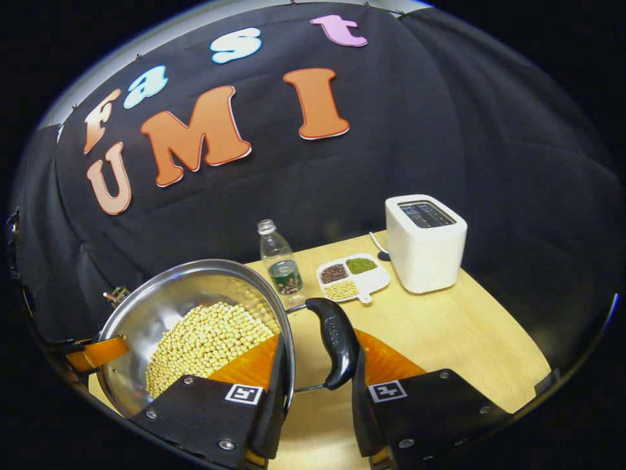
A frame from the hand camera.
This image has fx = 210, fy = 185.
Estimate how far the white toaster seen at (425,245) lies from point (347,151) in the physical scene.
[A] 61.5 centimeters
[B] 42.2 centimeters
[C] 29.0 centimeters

B

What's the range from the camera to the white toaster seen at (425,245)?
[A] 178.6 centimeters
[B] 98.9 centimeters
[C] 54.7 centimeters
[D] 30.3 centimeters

D

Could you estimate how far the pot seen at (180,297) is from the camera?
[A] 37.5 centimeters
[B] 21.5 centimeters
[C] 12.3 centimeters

B

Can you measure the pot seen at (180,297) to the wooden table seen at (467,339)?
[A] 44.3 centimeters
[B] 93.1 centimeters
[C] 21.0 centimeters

A

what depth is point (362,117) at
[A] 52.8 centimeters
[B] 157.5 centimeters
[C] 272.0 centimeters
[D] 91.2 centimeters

A

